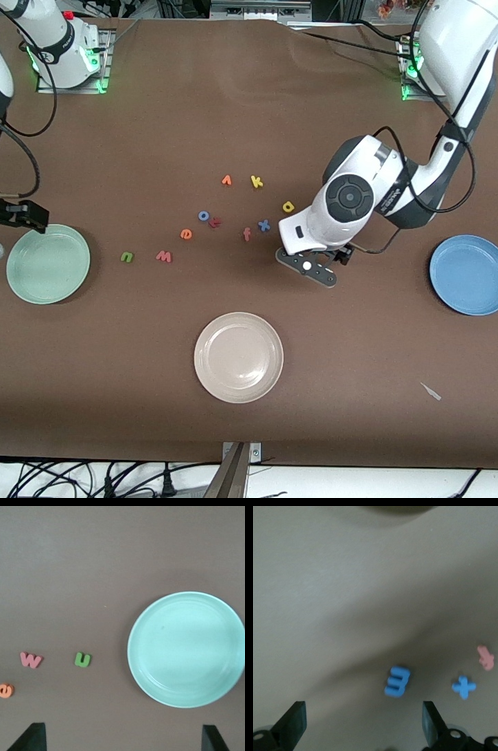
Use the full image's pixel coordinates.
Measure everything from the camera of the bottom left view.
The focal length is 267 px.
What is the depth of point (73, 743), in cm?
50.1
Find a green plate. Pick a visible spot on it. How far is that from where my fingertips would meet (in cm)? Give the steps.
Where the fingertips would meet: at (126, 730), depth ≈ 16.4 cm
Green plate: at (188, 648), depth ≈ 46.0 cm
Ahead = object depth - fingertip depth = 46.0 - 16.4 = 29.6 cm
Right of the fingertips ≈ 8.8 cm
Down from the fingertips ≈ -3.5 cm
Straight-line distance = √(ahead² + right² + down²) = √(29.6² + 8.8² + (-3.5)²) = 31.1 cm
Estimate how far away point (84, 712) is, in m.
0.488
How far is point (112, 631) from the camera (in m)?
0.458
